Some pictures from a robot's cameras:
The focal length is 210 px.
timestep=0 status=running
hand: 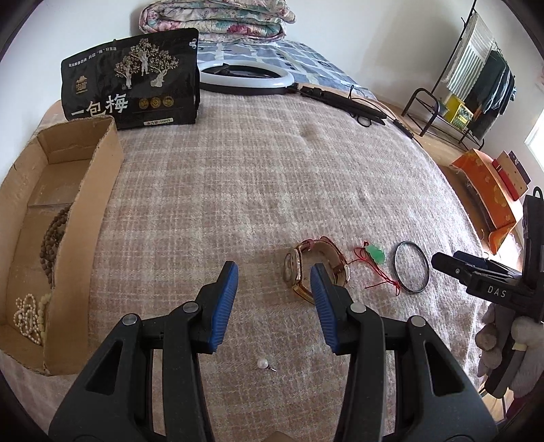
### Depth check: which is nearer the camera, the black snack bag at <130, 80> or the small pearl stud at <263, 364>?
small pearl stud

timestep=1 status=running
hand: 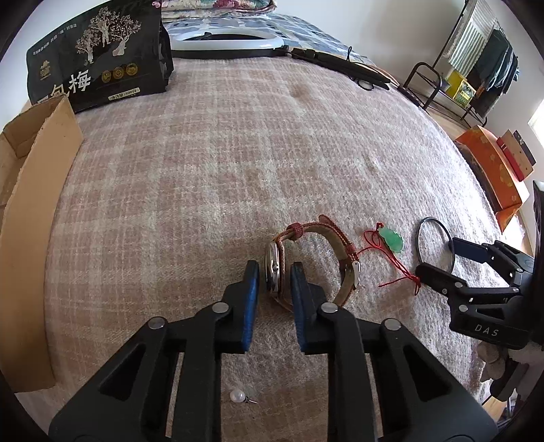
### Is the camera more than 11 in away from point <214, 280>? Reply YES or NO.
NO

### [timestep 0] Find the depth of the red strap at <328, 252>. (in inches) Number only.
7.6

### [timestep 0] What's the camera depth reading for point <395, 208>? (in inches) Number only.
10.4

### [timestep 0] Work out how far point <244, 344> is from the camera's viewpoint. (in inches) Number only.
5.5

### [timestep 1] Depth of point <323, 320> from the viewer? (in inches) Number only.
2.8

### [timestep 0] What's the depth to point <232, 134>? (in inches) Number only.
10.9

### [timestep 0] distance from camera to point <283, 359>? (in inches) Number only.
5.5

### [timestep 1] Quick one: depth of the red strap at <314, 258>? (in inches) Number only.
5.4

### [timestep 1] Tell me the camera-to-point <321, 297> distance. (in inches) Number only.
3.4

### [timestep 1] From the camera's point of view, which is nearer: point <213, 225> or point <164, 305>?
point <164, 305>

